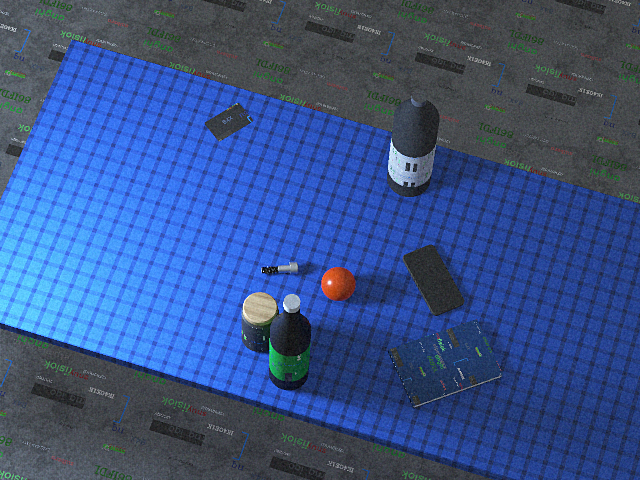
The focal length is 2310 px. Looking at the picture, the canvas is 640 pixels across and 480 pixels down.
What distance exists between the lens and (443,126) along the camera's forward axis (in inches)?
220.69

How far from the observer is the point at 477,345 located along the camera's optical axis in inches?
175.11

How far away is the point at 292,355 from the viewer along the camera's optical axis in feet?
14.00

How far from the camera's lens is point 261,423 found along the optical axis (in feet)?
17.12

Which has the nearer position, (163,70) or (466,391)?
(466,391)

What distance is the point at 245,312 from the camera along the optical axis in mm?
4335

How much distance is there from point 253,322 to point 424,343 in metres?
0.35

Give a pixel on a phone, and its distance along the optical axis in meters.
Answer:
(433, 280), 4.516 meters

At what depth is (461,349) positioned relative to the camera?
174.90 inches

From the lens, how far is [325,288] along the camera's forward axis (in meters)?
4.46

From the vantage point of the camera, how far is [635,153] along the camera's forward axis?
5.59 m

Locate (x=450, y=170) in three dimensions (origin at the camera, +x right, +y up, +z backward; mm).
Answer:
(262, 140, -4644)

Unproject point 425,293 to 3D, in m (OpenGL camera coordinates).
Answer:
(0.205, -0.104, -4.501)

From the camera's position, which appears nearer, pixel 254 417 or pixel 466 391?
pixel 466 391

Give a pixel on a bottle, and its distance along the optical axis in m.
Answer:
[413, 145], 4.435 m

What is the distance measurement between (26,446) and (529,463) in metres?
1.34

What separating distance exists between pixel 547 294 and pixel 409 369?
1.061 feet

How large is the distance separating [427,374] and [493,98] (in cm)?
139.0

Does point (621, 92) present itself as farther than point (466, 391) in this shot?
Yes
